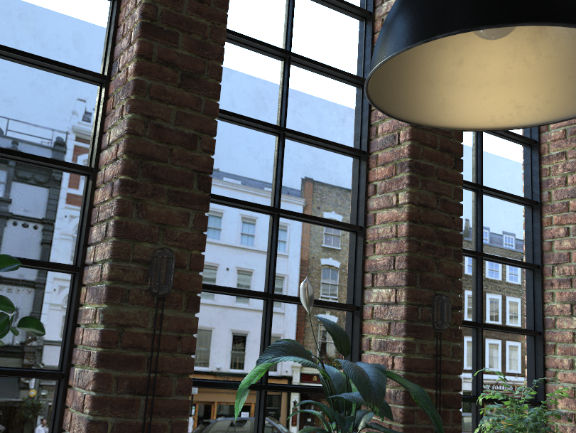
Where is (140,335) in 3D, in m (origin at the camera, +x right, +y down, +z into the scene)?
(-0.44, 0.36, 1.85)

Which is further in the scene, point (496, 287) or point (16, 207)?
point (496, 287)

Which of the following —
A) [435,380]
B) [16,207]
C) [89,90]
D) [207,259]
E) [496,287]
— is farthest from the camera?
[496,287]

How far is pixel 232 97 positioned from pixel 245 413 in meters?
1.23

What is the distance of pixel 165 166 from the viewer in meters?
1.97

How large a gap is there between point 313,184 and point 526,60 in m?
1.24

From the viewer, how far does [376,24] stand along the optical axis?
9.68 ft

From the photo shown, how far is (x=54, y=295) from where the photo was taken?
1.99 metres

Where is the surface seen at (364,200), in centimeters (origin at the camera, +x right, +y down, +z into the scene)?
(33, -7, 278)

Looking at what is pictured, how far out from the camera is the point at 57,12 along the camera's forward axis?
6.94ft

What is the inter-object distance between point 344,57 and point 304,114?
1.26ft

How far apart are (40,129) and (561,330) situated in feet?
8.77

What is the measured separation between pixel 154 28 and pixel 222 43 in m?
0.26

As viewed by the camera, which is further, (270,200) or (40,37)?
(270,200)

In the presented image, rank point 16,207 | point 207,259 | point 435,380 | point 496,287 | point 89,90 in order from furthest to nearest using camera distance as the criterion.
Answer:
point 496,287 > point 435,380 > point 207,259 > point 89,90 > point 16,207

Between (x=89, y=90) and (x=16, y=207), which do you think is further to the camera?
(x=89, y=90)

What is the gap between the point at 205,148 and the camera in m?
2.06

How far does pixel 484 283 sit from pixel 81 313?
6.78ft

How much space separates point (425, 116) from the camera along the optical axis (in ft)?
5.21

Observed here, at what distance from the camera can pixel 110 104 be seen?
210 cm

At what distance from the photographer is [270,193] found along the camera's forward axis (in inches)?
100

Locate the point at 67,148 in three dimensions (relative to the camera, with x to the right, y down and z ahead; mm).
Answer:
(-756, -234, 2073)

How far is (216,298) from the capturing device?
234 centimetres
